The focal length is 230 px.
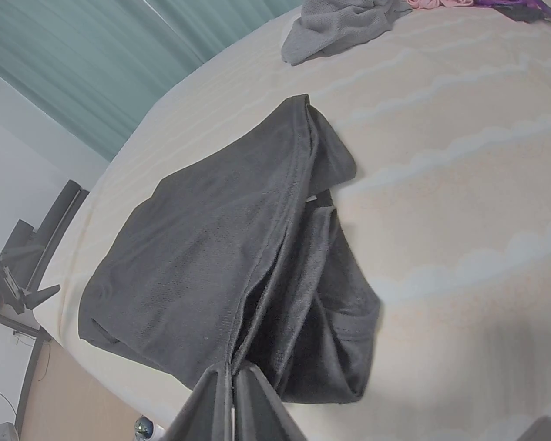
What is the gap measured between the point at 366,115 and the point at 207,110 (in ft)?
1.164

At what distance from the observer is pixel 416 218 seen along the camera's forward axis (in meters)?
0.123

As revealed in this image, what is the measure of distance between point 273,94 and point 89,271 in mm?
439

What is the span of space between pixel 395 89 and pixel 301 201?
15.9 centimetres

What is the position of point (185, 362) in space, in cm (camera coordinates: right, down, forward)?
(-5.1, 8.5, 11.1)

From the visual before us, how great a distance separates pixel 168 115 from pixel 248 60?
0.322 meters

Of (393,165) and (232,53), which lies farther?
(232,53)

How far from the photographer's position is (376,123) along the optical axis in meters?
0.181

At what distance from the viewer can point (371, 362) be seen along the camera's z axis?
91 millimetres

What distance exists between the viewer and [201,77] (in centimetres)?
80.7

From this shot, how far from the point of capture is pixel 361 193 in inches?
5.93

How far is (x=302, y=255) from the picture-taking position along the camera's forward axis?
121 millimetres

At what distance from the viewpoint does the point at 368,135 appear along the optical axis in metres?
0.177

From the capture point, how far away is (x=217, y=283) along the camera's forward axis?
0.136 meters

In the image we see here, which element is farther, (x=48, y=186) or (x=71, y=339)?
(x=48, y=186)

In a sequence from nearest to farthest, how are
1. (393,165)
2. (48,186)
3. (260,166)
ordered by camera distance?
(393,165) < (260,166) < (48,186)

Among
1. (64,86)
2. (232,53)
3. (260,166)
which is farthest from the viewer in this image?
(64,86)

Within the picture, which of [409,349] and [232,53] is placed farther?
[232,53]

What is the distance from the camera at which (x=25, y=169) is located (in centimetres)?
135.7

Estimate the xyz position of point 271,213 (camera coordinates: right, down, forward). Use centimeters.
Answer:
(-0.2, -0.4, 14.5)

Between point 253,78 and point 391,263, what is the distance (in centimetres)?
43.1

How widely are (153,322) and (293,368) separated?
0.350 feet

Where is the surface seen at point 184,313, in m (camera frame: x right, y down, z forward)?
(-0.059, 0.061, 0.132)
